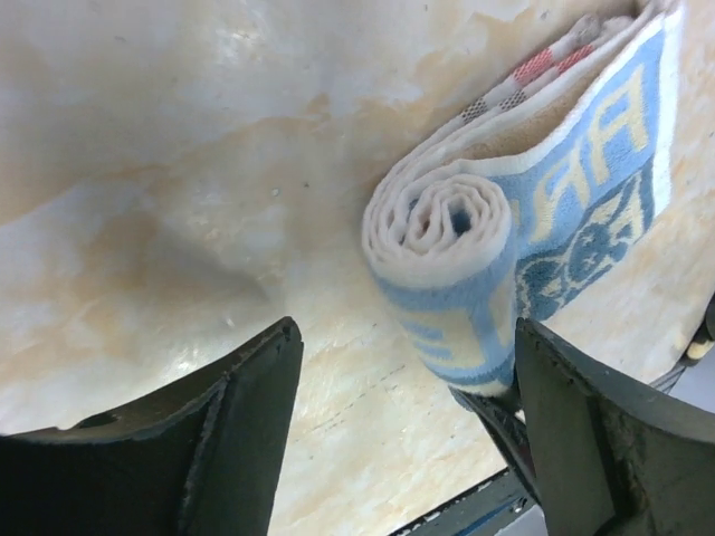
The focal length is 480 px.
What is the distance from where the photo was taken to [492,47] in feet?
0.497

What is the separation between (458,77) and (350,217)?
0.056 m

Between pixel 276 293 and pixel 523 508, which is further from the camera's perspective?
pixel 523 508

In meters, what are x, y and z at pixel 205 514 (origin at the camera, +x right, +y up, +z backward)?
(-0.025, -0.041, -0.084)

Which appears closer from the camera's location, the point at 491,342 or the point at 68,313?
the point at 68,313

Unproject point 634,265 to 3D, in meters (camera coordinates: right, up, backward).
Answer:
(0.205, 0.002, -0.338)

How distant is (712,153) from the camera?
31.5 centimetres

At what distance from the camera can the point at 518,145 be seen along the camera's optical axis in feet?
0.518

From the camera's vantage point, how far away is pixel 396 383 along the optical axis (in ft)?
0.741

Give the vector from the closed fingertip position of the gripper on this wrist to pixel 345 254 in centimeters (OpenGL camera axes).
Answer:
(-1.9, 2.4, -1.5)

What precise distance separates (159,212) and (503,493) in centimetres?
43.0

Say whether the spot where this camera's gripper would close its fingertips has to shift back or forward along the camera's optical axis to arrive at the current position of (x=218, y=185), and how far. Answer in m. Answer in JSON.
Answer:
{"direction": "back", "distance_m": 0.023}

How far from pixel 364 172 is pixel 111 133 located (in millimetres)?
69

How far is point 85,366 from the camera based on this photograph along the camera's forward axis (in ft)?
0.433

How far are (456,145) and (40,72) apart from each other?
0.349 ft

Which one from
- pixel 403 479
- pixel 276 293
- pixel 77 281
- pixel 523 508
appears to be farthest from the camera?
pixel 523 508

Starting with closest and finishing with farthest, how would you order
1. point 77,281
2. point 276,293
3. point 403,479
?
point 77,281 < point 276,293 < point 403,479

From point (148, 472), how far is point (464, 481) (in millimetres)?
345

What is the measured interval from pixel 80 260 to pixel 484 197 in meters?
0.106

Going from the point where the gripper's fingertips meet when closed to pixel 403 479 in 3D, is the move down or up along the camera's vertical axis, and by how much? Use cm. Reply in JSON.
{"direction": "down", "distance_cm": 11.0}

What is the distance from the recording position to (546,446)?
11.3cm

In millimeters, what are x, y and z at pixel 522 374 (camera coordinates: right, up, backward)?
(48, -31, -137)

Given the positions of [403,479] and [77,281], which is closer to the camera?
[77,281]

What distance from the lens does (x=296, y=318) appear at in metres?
0.166

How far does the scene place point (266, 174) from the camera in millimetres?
132

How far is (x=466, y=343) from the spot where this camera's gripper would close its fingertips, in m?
0.023

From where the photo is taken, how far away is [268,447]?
0.392ft
